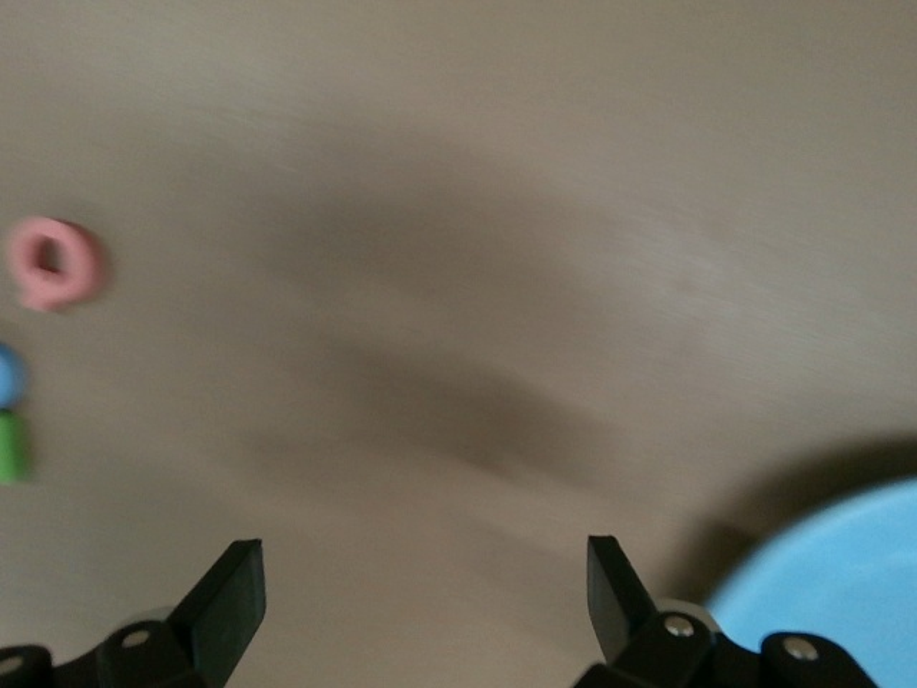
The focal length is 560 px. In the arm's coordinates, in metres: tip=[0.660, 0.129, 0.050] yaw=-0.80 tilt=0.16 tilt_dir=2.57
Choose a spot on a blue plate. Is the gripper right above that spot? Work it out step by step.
Blue plate: pixel (836, 579)
Going straight down, the gripper lands at: (453, 479)
Error right in the picture ≈ 0.135 m
Error up in the picture ≈ -0.026 m
Picture right, in the arm's axes = (cos(yaw), sin(yaw)) = (cos(-0.80), sin(-0.80)) = (0.697, -0.717)
Picture up, in the arm's axes = (-sin(yaw), cos(yaw)) = (0.717, 0.697)
Move = error right × picture right + error up × picture up = 0.135 × (0.697, -0.717) + (-0.026) × (0.717, 0.697) = (0.075, -0.115) m
New position = tip + move = (0.660, 0.129) + (0.075, -0.115) = (0.735, 0.014) m
Length of the move = √(0.075² + (-0.115)²) = 0.137 m
Lined up (within 0.02 m)? 0.137 ≥ 0.02, so no
